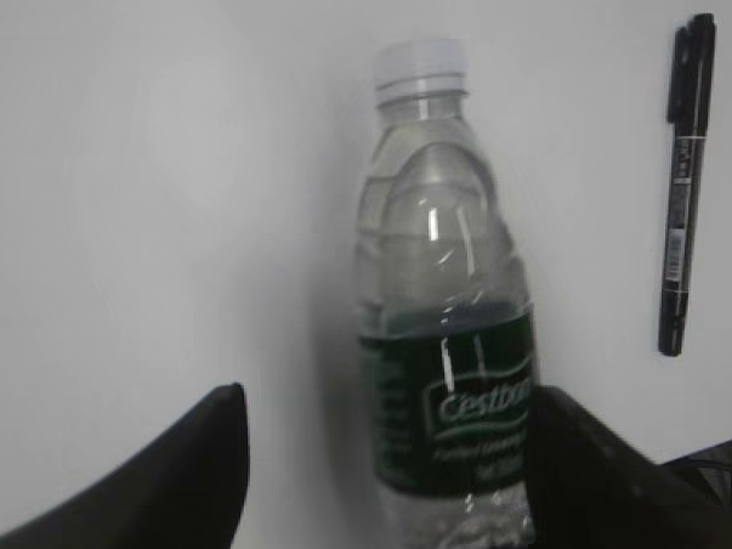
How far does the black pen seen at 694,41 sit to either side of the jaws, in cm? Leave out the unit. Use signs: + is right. 12.4
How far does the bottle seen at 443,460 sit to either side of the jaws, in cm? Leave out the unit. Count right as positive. 2.0
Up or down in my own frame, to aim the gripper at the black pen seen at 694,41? up
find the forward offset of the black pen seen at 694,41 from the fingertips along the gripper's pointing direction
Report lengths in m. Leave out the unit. 0.154
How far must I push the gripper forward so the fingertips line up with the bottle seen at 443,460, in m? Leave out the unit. 0.054
